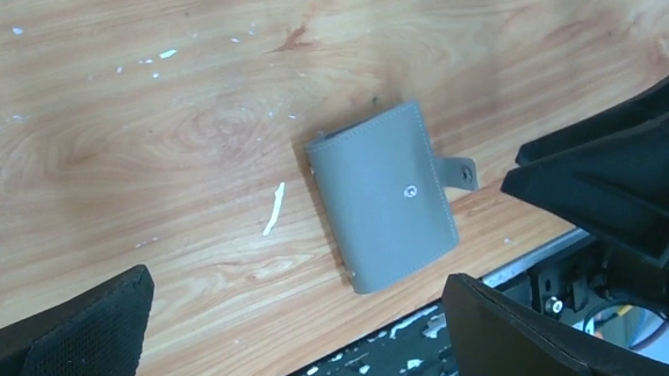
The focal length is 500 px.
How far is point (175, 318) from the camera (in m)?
0.294
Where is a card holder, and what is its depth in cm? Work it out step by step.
Pixel: (382, 174)
Edge pixels: (372, 119), (428, 263)
Apparent span = √((428 − 372)² + (263 − 119)²) = 155 px
Actual span ≈ 10.1 cm
Depth = focal length × actual span ÷ apparent span = 500 × 10.1 ÷ 155 = 32.6 cm
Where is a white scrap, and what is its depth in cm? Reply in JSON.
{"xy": [279, 193], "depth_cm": 30.8}
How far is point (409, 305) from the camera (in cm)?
36.8
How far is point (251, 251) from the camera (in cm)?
30.6
